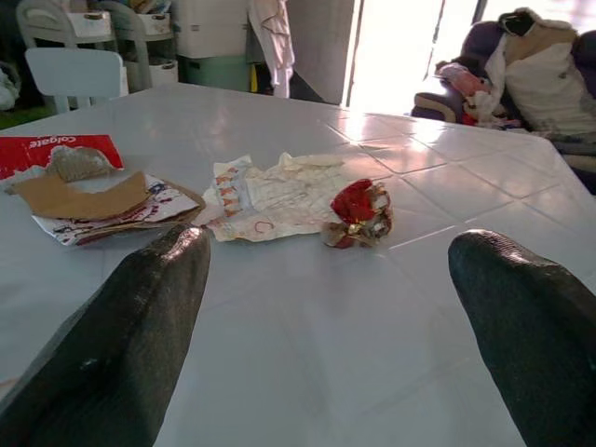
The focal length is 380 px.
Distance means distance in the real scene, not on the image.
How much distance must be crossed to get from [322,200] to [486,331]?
294mm

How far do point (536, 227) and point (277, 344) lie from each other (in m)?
0.304

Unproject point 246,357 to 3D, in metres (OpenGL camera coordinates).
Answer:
(-0.028, -0.081, -0.222)

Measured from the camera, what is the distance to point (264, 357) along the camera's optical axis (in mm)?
223

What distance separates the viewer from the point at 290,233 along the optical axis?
0.331 metres

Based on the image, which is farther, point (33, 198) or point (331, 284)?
point (33, 198)

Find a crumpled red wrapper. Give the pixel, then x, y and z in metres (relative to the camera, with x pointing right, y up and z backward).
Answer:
[358, 211], at (0.054, 0.006, -0.316)

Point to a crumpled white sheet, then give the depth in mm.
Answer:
(278,196), 380 mm

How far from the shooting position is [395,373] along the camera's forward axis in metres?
0.218

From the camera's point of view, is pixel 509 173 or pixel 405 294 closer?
pixel 405 294

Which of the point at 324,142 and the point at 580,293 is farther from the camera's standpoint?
the point at 324,142

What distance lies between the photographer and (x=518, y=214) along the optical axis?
402mm

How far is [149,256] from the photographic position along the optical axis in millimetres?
75

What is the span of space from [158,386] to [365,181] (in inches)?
11.02

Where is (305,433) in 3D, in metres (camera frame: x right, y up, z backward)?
(0.006, -0.105, -0.185)

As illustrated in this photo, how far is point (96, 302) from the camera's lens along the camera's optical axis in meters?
0.065

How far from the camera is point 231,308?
0.836 feet

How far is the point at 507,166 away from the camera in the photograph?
0.532m

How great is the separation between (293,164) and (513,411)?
1.151ft
